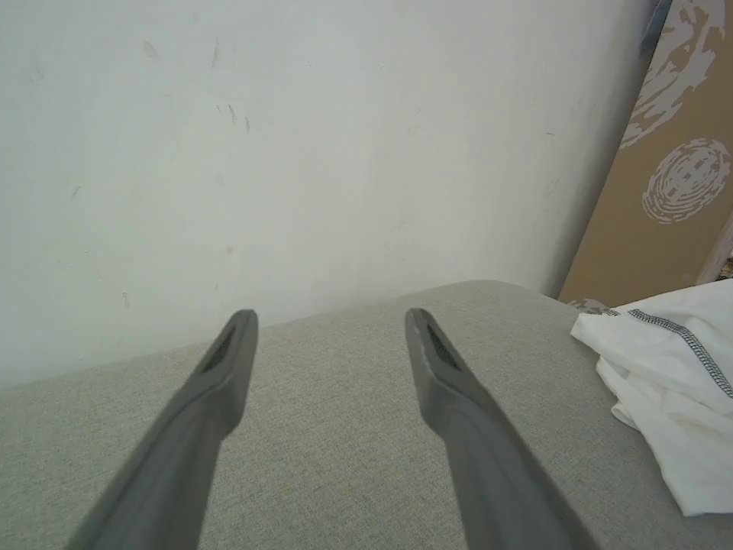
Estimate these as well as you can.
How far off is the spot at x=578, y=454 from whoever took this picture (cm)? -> 27.5cm
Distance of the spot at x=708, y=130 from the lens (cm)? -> 75.1cm
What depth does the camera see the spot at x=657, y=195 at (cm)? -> 83.0cm
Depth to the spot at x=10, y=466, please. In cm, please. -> 19.6cm
